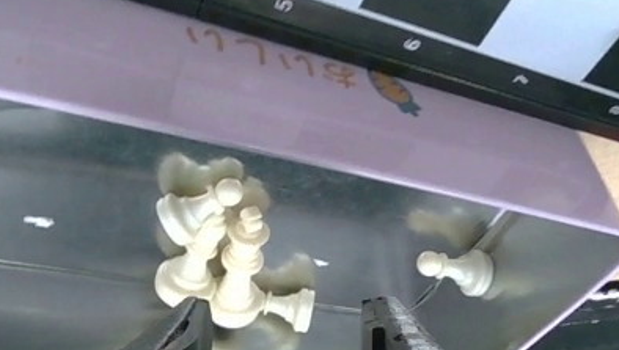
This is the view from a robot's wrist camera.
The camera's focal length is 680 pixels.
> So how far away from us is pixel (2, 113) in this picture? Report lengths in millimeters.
It's about 176 millimeters away.
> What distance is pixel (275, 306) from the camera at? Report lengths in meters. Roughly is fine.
About 0.24 meters from the camera.
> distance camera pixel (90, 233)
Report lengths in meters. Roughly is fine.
Depth: 0.21 meters.
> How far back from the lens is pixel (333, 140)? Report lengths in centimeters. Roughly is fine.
I'd estimate 14 centimeters.
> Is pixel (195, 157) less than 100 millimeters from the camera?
no
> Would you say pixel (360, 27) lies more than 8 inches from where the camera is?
no
